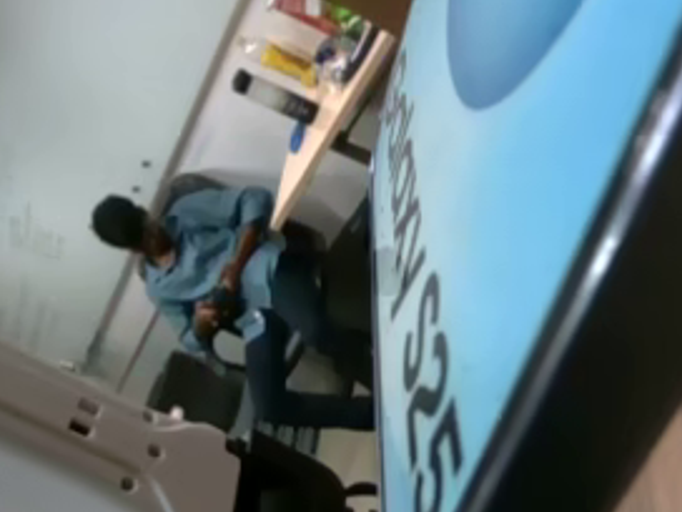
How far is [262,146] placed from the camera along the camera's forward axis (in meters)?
2.414

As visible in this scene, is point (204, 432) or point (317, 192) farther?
point (317, 192)

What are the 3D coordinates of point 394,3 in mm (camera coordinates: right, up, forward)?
(49, 223, 719)

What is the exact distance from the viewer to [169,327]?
2880 millimetres

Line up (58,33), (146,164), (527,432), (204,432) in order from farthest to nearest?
(146,164) → (58,33) → (204,432) → (527,432)

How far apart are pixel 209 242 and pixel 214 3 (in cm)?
72.0

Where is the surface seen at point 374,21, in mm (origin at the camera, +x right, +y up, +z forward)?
(31, 211, 733)

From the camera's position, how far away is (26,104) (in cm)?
246.9

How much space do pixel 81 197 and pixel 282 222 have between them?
0.771m

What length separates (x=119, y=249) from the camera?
2748mm

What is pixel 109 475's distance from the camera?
308 millimetres

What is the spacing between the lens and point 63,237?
275.8 centimetres

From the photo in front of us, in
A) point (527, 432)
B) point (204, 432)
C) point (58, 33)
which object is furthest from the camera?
point (58, 33)

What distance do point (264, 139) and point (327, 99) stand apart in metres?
0.385

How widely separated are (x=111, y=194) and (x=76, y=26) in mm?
543

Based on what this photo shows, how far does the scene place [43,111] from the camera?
247.1 centimetres

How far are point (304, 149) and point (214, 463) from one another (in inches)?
72.90

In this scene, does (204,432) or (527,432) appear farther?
(204,432)

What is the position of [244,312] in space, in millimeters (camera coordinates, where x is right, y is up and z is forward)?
(-289, -172, 2513)

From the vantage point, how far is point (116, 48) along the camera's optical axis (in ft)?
7.595

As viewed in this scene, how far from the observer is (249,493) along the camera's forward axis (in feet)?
1.100

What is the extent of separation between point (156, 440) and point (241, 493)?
0.133 feet

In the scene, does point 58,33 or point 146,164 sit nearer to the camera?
point 58,33
